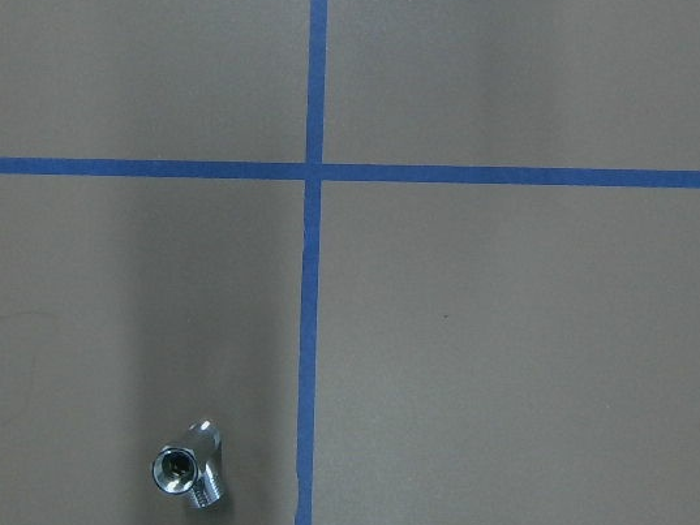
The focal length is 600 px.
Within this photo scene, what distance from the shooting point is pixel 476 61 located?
1.175 ft

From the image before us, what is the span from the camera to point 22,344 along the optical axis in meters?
0.37

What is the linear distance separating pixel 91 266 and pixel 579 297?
29.6 cm

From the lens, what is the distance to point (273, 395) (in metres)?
0.37

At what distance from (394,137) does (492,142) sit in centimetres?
5.8

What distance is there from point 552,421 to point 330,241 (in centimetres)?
17.1

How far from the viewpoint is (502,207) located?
0.36 metres

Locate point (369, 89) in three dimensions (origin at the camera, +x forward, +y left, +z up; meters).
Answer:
(0.361, -0.012, 0.104)

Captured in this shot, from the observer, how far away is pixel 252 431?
0.37 metres

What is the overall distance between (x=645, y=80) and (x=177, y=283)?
30.5cm

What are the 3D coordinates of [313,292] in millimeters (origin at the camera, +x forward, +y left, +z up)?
(364, 22, -18)

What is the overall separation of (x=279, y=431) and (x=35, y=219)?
199 mm

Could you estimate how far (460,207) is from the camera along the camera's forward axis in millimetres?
361

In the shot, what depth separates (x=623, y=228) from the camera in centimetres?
35.8

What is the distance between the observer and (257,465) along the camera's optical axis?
0.37m

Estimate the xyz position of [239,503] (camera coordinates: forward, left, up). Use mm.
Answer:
(368, 68, -148)

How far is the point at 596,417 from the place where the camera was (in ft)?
1.18

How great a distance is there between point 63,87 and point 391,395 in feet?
0.90
